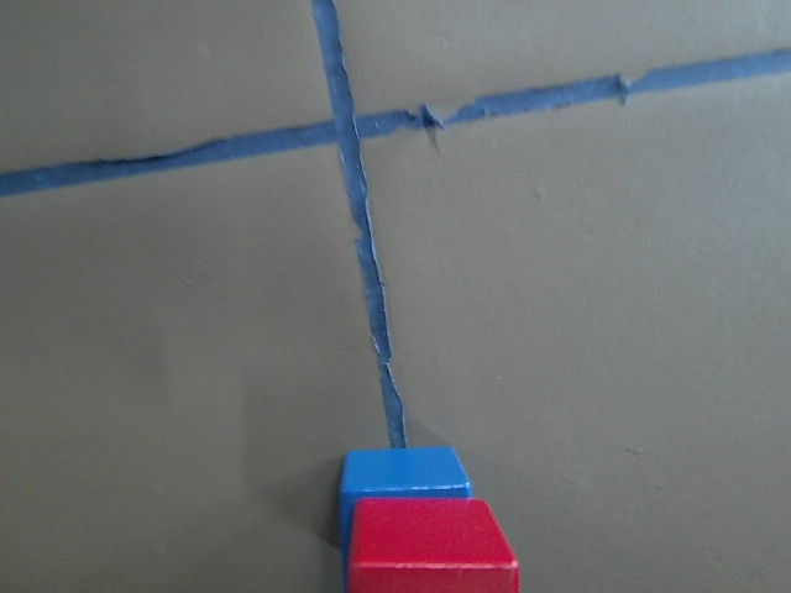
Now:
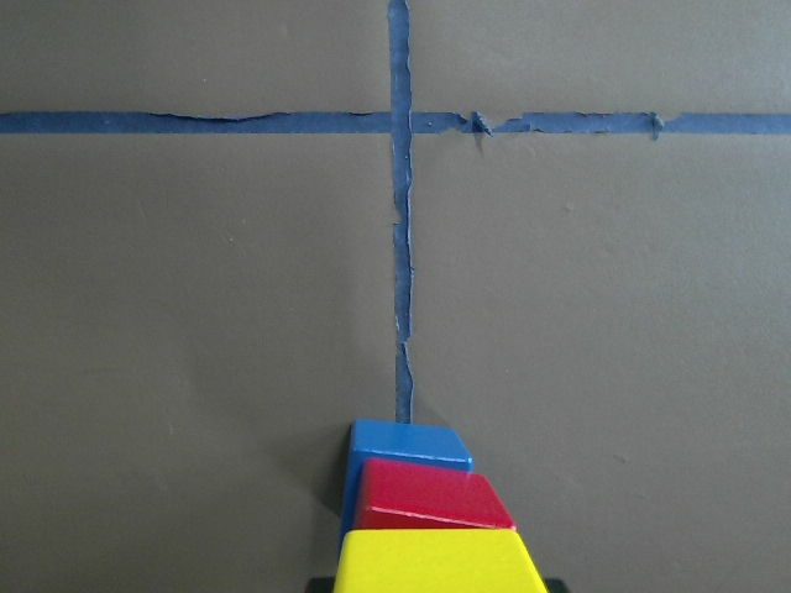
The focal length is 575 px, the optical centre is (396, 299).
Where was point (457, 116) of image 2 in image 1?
[405, 113]
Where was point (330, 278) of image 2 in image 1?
[297, 307]
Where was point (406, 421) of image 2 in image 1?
[401, 446]
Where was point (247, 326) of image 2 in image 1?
[218, 371]
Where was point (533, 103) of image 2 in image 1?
[485, 86]
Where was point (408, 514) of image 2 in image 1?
[399, 565]
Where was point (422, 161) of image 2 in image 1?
[375, 168]
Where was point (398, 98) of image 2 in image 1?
[339, 103]
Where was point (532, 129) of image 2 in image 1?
[487, 113]
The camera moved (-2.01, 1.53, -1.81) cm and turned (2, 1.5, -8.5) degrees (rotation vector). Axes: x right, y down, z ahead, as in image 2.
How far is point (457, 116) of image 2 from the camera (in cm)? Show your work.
Match in image 1: (405, 113)
Lens distortion: small
With the camera's turn undone = (405, 113) rotated by (-2, -1.5, 8.5) degrees = (416, 137)
Shift in x = 416 − 457 = -41 px
Pixels from centre = 416 − 396 = 20 px
Depth = (focal length × move right − pixels from centre × move ahead) / shift = (575 × (-2.01) − 20 × (-1.81)) / (-41) = (-1155.75 − (-36.2)) / (-41) = -1119.55 / (-41) = 27.3 cm
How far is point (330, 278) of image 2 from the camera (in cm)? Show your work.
Match in image 1: (297, 307)
Lens distortion: small
With the camera's turn undone = (297, 307) rotated by (-2, -1.5, 8.5) degrees = (280, 311)
Shift in x = 280 − 330 = -50 px
Pixels from centre = 280 − 396 = -116 px
Depth = (focal length × move right − pixels from centre × move ahead) / shift = (575 × (-2.01) − (-116) × (-1.81)) / (-50) = (-1155.75 − 209.96) / (-50) = -1365.71 / (-50) = 27.3 cm
